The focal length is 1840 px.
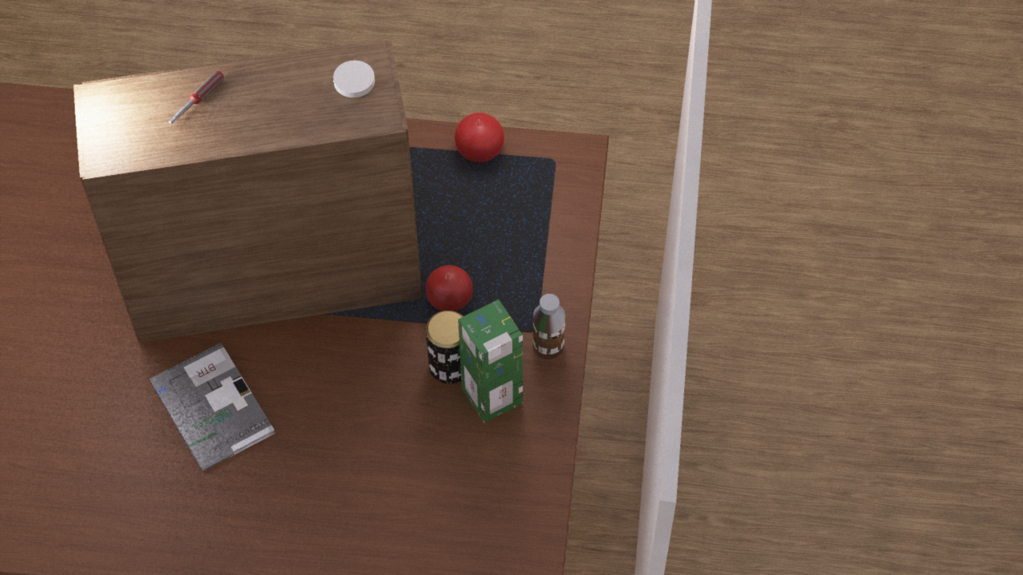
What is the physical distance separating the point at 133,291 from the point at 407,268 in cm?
42.1

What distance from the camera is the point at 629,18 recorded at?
4.084m

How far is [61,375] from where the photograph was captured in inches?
113.77

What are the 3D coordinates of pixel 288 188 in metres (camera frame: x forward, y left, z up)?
(2.640, 0.320, 0.143)

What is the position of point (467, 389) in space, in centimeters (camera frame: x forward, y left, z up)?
(284.4, 6.9, -15.8)

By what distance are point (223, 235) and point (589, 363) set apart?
1.102 meters

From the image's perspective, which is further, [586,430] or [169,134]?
[586,430]

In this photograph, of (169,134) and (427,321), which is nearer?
(169,134)

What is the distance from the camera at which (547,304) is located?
2.799 m

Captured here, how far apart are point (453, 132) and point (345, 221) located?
0.458m

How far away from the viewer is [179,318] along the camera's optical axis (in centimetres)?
288.0

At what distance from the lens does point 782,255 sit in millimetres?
3753

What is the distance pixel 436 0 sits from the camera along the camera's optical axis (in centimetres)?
411.5

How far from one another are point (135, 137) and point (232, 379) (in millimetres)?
471

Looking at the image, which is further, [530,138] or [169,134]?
[530,138]

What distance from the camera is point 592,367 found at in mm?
3617

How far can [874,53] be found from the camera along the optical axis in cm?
402.9
